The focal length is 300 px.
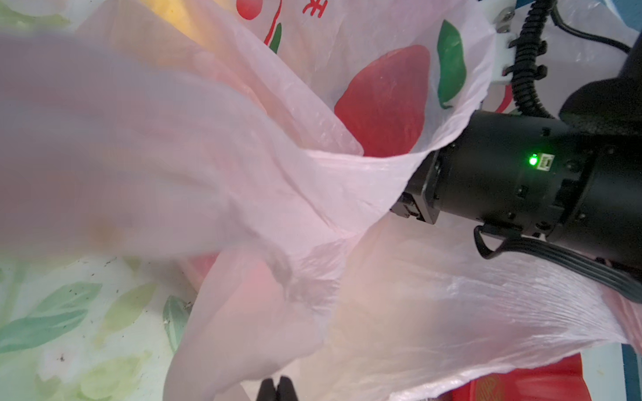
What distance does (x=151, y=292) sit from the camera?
17.7 cm

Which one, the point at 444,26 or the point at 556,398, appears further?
the point at 556,398

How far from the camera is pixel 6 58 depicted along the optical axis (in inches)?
6.27

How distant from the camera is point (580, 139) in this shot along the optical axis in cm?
14.3

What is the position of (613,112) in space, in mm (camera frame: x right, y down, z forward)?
(105, -30, 130)

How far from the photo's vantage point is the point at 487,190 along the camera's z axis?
15.2cm

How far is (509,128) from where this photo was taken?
0.15m

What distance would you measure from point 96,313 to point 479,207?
0.22 metres

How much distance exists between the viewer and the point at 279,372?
0.15 meters

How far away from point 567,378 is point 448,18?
445 mm

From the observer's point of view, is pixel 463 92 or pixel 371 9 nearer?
pixel 463 92

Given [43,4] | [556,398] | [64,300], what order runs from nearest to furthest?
[64,300] < [43,4] < [556,398]

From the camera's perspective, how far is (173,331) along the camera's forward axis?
180mm

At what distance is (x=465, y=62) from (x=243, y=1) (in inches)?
5.49

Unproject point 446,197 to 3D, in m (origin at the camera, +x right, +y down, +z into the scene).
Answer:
(0.062, 0.000, 0.163)

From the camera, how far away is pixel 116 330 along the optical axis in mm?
161

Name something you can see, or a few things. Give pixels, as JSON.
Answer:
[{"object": "bag", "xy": [365, 69]}]

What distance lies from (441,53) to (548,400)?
44.5 centimetres
